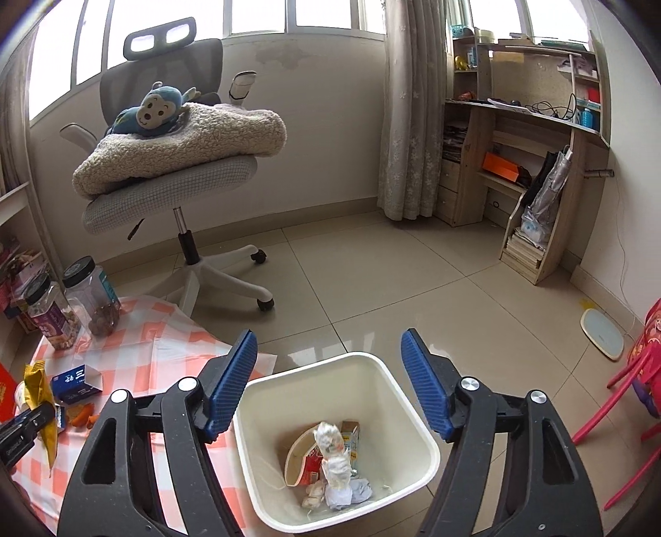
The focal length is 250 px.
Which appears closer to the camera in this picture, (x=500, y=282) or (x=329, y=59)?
(x=500, y=282)

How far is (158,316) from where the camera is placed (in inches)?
17.69

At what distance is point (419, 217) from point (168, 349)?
142.2 centimetres

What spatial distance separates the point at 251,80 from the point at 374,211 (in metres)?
1.106

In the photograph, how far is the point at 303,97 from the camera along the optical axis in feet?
3.493

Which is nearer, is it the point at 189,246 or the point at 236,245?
the point at 189,246

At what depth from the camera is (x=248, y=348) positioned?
0.105 metres

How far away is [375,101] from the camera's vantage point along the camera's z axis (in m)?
1.186

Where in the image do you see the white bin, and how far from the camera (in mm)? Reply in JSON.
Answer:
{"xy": [413, 421], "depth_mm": 271}

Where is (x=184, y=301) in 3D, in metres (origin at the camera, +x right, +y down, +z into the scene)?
(-0.471, 0.101, 0.722)

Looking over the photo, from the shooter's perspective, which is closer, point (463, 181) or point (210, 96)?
point (210, 96)

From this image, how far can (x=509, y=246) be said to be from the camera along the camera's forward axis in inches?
38.46

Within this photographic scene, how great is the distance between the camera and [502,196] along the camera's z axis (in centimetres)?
129.8

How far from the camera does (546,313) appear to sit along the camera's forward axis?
2.371ft

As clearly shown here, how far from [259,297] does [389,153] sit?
3.020 feet

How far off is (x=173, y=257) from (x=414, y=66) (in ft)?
5.084

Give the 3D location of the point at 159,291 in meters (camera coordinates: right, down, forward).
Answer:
(-0.626, 0.077, 0.775)

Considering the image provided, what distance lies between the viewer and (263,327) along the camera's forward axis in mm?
777
